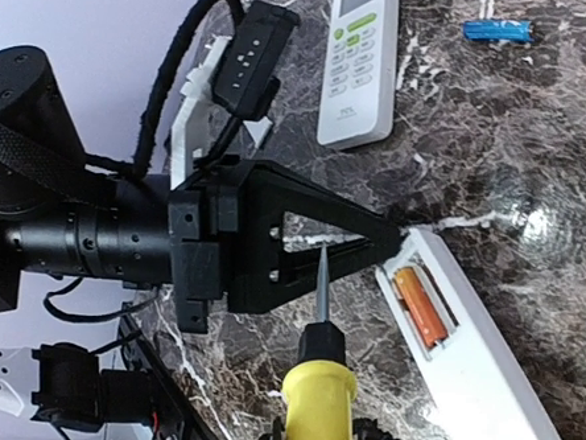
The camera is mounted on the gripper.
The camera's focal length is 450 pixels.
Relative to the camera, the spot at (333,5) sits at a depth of 12 inches.
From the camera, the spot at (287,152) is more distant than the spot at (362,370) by 4 inches.
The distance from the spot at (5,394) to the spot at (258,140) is 13 inches.
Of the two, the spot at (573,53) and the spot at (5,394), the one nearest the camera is the spot at (573,53).
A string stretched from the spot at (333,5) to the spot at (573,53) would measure 8 inches.
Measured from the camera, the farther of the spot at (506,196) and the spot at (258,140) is the spot at (258,140).
